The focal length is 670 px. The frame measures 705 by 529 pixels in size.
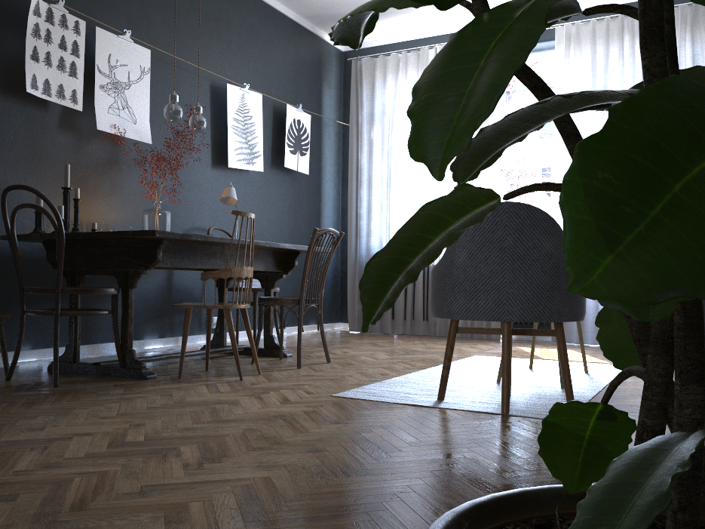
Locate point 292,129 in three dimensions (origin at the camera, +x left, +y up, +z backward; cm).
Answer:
(55, 122, -610)

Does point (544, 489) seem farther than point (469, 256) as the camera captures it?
No

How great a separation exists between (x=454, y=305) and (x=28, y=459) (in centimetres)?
159

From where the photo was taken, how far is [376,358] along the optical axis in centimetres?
443

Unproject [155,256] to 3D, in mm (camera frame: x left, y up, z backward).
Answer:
(967, 36, -3300)

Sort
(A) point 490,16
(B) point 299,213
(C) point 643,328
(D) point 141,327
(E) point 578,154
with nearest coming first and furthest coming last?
(E) point 578,154 < (A) point 490,16 < (C) point 643,328 < (D) point 141,327 < (B) point 299,213

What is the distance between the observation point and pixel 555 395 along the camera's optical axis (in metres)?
2.99

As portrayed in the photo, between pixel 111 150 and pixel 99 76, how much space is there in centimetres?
47

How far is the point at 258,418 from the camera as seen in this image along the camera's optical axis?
2405 mm

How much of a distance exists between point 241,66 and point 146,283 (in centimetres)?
208

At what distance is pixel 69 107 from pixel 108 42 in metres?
0.51

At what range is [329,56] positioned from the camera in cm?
689

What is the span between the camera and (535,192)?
6153 millimetres

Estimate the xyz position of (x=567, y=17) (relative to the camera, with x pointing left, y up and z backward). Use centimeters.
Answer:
(-17, 20, -53)

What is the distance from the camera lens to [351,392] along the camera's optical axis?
3006mm

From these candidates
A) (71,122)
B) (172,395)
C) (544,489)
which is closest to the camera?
(544,489)

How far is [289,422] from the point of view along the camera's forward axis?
7.66 feet

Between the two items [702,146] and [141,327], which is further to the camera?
[141,327]

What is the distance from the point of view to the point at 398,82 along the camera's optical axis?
666 centimetres

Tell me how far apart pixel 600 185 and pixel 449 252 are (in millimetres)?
2397

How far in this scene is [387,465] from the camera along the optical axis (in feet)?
5.92

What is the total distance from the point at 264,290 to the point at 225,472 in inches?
110

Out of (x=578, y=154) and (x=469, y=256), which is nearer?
(x=578, y=154)
